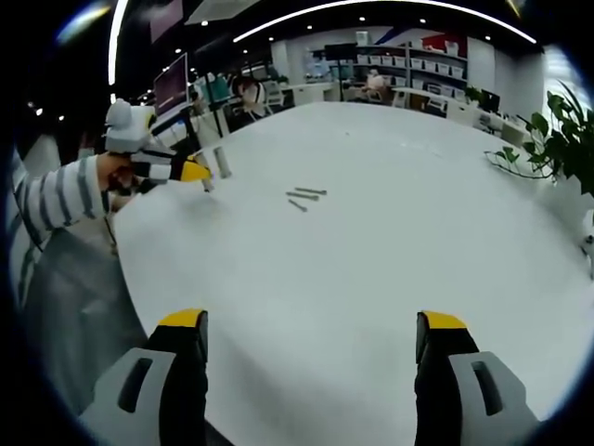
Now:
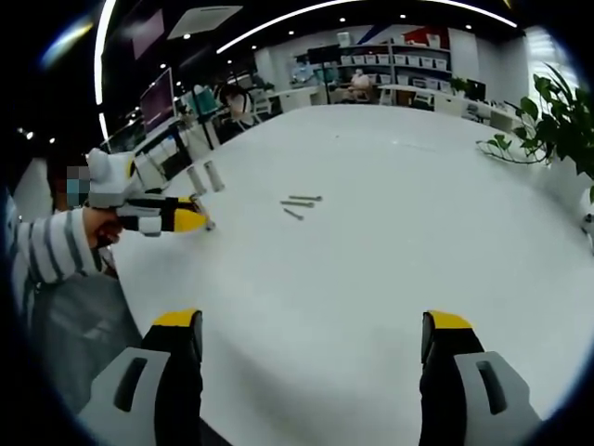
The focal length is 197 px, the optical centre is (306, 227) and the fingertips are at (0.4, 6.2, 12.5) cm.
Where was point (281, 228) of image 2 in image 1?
[285, 219]
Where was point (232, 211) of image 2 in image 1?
[238, 198]
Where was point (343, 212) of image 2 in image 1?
[347, 207]
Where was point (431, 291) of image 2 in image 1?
[427, 294]
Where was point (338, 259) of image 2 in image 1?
[338, 253]
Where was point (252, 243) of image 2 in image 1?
[256, 231]
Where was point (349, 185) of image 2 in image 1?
[355, 182]
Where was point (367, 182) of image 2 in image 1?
[373, 181]
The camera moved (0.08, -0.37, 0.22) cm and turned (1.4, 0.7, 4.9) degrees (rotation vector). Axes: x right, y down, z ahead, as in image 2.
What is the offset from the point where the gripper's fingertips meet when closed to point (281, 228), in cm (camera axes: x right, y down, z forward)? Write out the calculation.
Same point in image 1: (285, 219)
Lens distortion: small
Corrected for the turn = (285, 219) rotated by (-1.4, -0.7, -4.9) degrees = (282, 226)
Disparity in y = 226 - 228 = -2 px, too small to triangulate
Estimated depth ~ 25.7 cm
Right of the camera = (x - centre x) * depth / focal length = (281 - 306) * 25.7 / 197 = -3.3 cm
Down from the camera = (y - centre y) * depth / focal length = (228 - 227) * 25.7 / 197 = 0.1 cm
Offset = (right, down, depth) - fingertips = (-3.3, 0.1, 25.7) - (0.4, 6.2, 12.5) = (-3.7, -6.1, 13.2) cm
If I closed now, would that point be between the fingertips? no
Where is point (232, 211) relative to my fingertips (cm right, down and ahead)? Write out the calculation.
Same point in image 1: (238, 198)
Lens distortion: small
Corrected for the turn = (238, 198) rotated by (-1.4, -0.7, -4.9) degrees = (233, 209)
Disparity in y = 209 - 211 = -2 px, too small to triangulate
Estimated depth ~ 31.1 cm
Right of the camera ~ -12.3 cm
Down from the camera ~ -2.6 cm
Offset = (right, down, depth) - fingertips = (-12.3, -2.6, 31.1) - (0.4, 6.2, 12.5) = (-12.7, -8.8, 18.6) cm
If I closed now, would that point be between the fingertips? no
